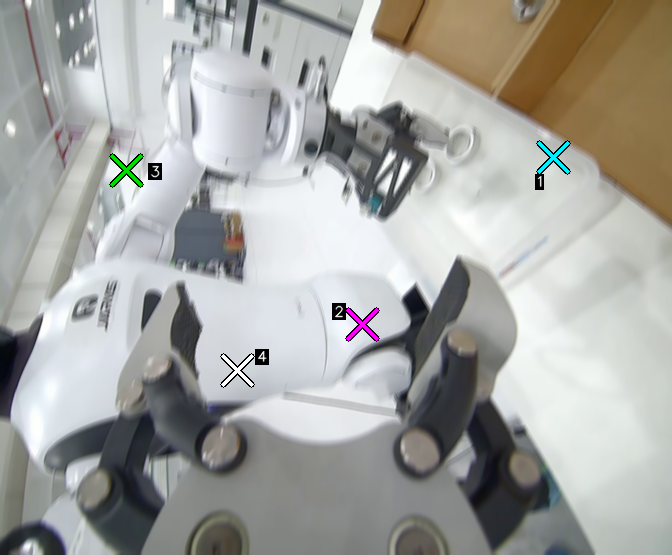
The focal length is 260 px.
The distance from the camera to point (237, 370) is 39 cm.
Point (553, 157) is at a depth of 28 cm.
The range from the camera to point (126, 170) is 468 cm.
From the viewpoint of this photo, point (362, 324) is 48 cm away.
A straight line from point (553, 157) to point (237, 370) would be 49 cm long.
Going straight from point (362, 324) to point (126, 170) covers 627 cm.
